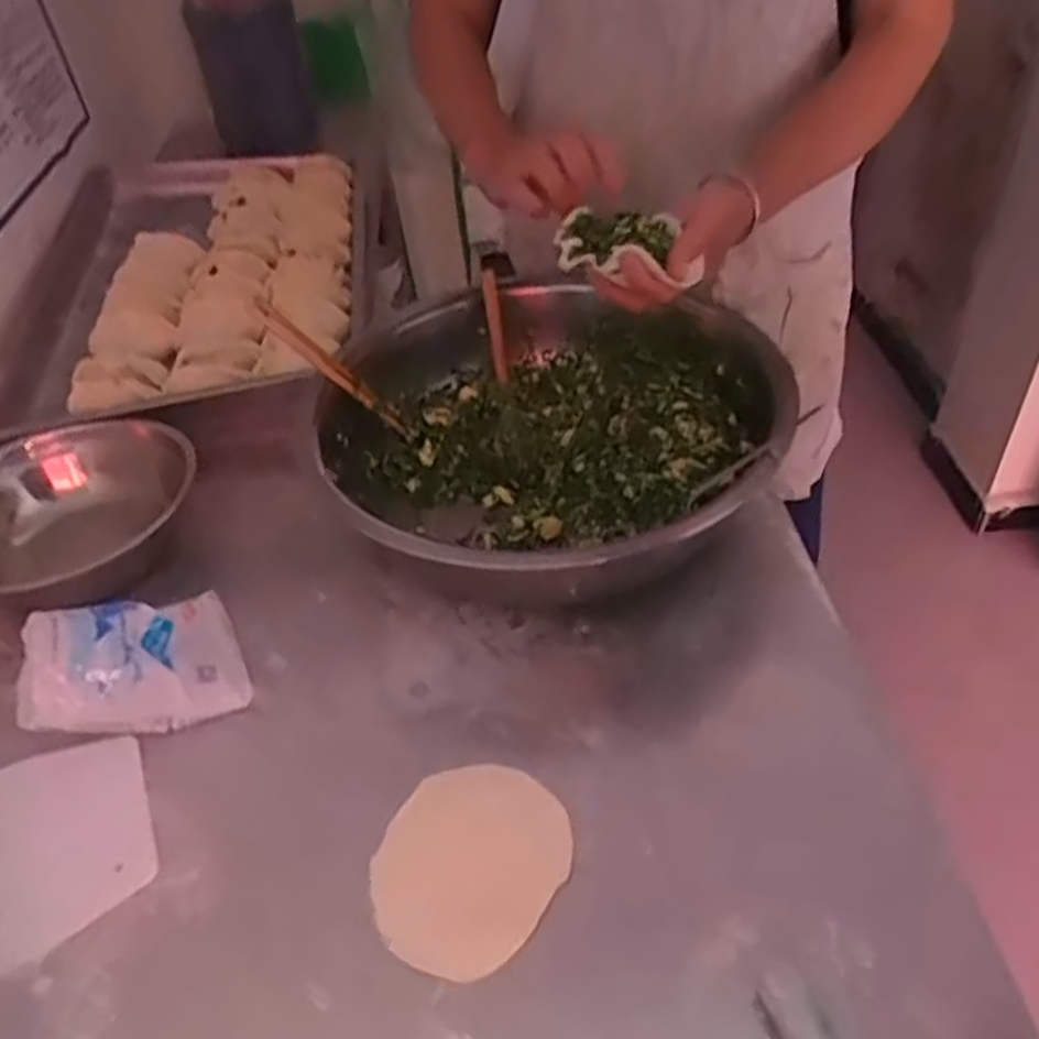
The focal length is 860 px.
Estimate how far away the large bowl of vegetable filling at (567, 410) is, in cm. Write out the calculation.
Edge pixels: (317, 422), (796, 422)
Physical size ≈ 41.4 cm
Size in the image = 796 − 317 = 479 px
Distance = focal length × physical size ÷ size in the image = 860 × 41.4 ÷ 479 = 74.3 cm
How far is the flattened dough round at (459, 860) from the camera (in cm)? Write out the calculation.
Edge pixels: (528, 774), (405, 963)
Physical size ≈ 14.3 cm
Size in the image = √((528 − 405)² + (963 − 774)²) = 225 px
Distance = focal length × physical size ÷ size in the image = 860 × 14.3 ÷ 225 = 54.7 cm
